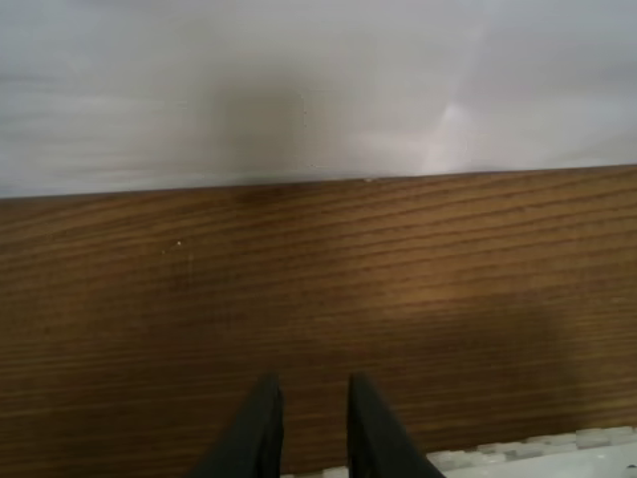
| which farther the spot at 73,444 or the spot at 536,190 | The spot at 536,190 |
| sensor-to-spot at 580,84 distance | 22 centimetres |
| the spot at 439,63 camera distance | 20 centimetres |
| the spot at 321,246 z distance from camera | 25 centimetres |
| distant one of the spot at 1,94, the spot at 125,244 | The spot at 125,244 |
